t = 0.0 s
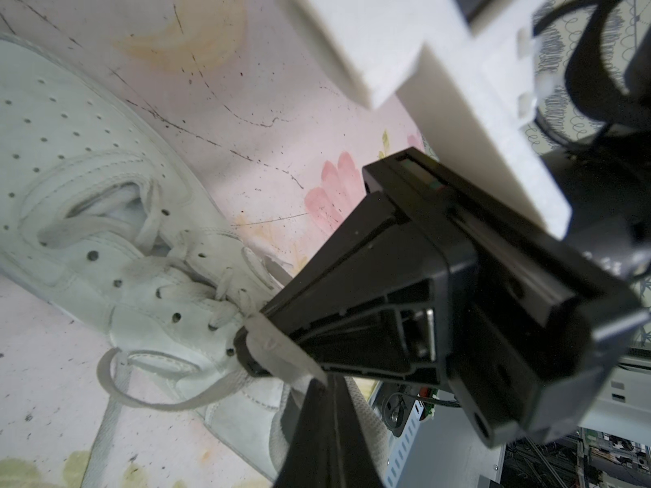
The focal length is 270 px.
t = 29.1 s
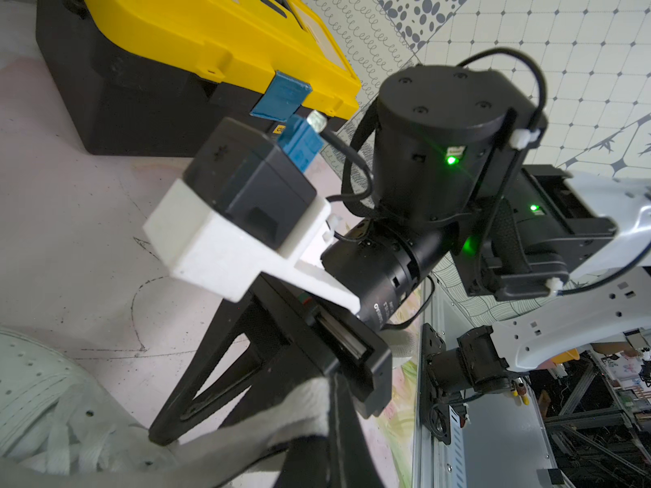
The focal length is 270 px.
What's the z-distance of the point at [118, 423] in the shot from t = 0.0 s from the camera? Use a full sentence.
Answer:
As far as I can tell, the point at [118, 423] in the shot from t = 0.0 s is 0.170 metres from the camera.
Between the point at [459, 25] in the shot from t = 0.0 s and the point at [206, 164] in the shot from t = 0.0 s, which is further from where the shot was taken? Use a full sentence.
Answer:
Of the point at [206, 164] in the shot from t = 0.0 s and the point at [459, 25] in the shot from t = 0.0 s, the camera is farther from the point at [206, 164] in the shot from t = 0.0 s.
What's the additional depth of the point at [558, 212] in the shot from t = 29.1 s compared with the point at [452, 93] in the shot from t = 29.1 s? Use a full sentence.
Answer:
The extra depth of the point at [558, 212] in the shot from t = 29.1 s over the point at [452, 93] in the shot from t = 29.1 s is 0.047 metres.
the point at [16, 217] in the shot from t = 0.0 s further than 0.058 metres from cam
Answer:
yes
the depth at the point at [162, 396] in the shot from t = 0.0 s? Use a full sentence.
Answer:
Relative to the camera, the point at [162, 396] in the shot from t = 0.0 s sits at a depth of 0.187 metres.
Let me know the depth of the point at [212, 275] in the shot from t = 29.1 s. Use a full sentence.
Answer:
Looking through the camera, the point at [212, 275] in the shot from t = 29.1 s is about 0.077 metres away.
